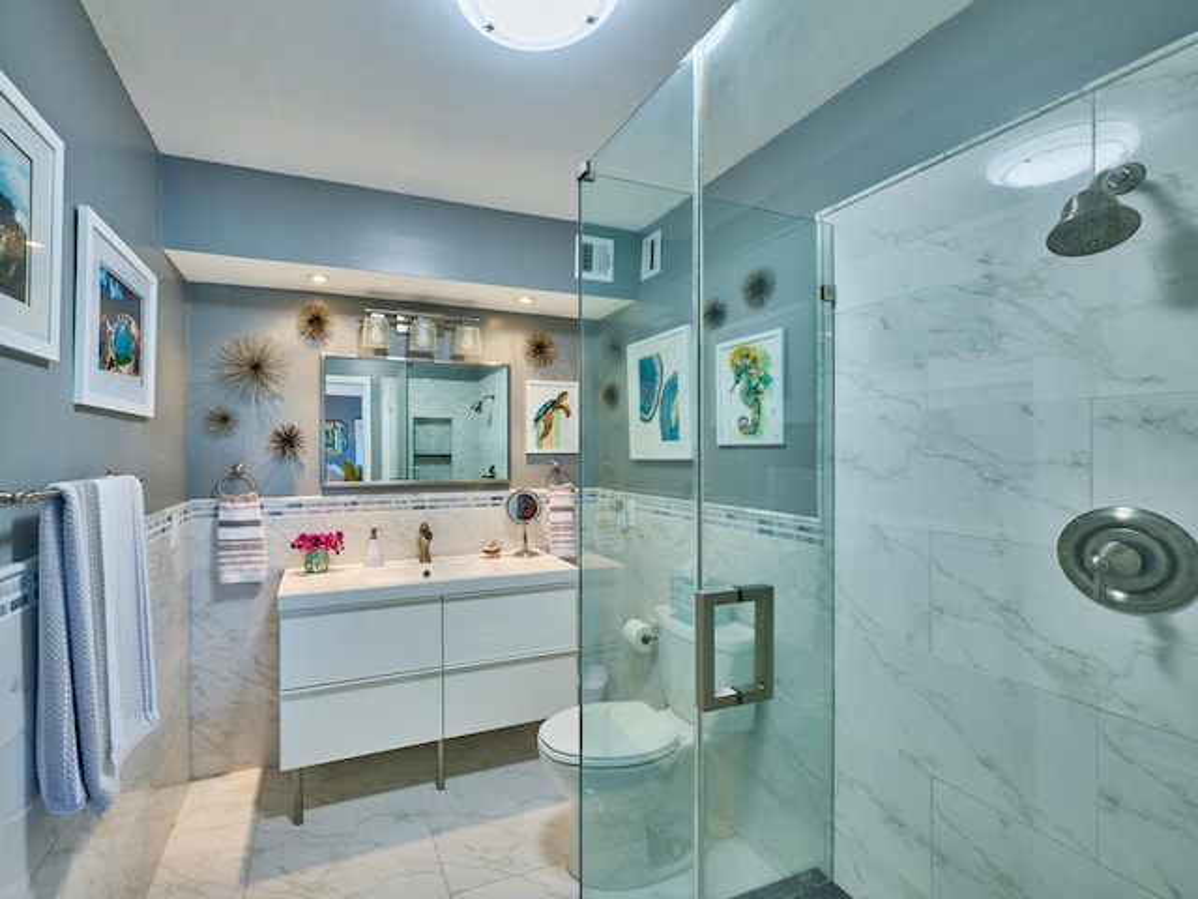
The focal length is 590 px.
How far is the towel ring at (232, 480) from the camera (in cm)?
249.2
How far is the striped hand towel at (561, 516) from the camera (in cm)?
300.2
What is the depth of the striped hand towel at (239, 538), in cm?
243.0
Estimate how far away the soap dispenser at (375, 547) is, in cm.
266.6
